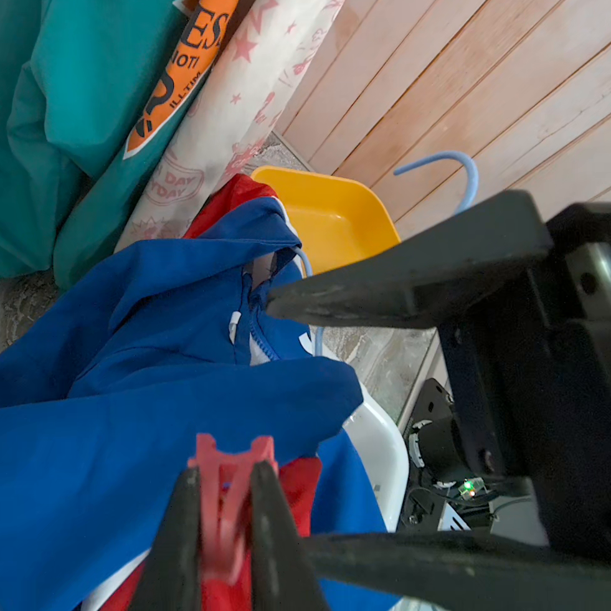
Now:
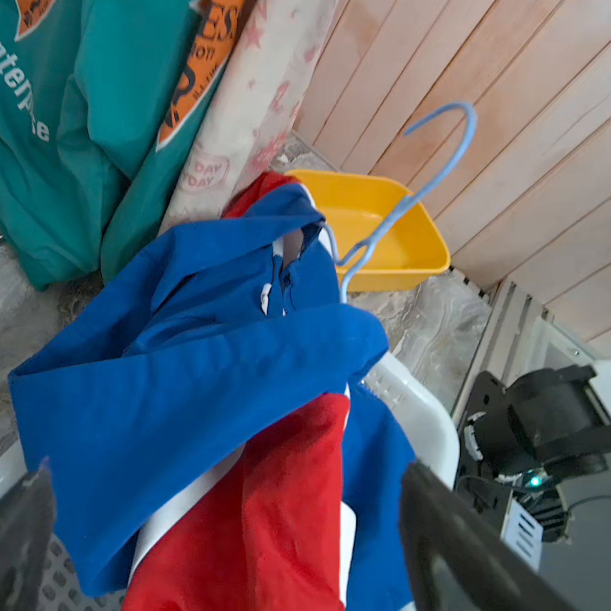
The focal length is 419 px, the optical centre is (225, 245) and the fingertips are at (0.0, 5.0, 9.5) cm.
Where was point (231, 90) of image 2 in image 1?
[213, 103]
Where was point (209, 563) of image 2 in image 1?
out of view
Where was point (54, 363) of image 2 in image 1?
out of view
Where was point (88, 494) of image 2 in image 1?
[31, 557]
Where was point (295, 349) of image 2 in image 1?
[270, 407]
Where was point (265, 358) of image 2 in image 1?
[234, 414]
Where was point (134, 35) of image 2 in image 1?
[105, 28]
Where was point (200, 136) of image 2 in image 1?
[173, 146]
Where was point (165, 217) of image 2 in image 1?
[129, 224]
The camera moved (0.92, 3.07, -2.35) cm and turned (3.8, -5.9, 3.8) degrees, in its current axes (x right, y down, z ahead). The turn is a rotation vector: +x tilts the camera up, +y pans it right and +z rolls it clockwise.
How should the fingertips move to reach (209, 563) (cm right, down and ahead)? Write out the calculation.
In image 1: out of view, so can't triangulate
Estimated depth ≈ 20.8 cm
Right of the camera ≈ -0.8 cm
Down from the camera ≈ 14.8 cm
Offset = (right, down, depth) - fingertips = (-0.8, 14.8, 20.8) - (0.0, 5.0, 9.5) = (-0.8, 9.8, 11.3) cm
Is that point where the fingertips would close? no
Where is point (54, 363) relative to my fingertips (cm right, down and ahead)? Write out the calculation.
In image 1: out of view, so can't triangulate
Estimated depth ≈ 28.1 cm
Right of the camera ≈ -11.5 cm
Down from the camera ≈ 7.4 cm
Offset = (right, down, depth) - fingertips = (-11.5, 7.4, 28.1) - (0.0, 5.0, 9.5) = (-11.5, 2.4, 18.6) cm
Is that point where the fingertips would close? no
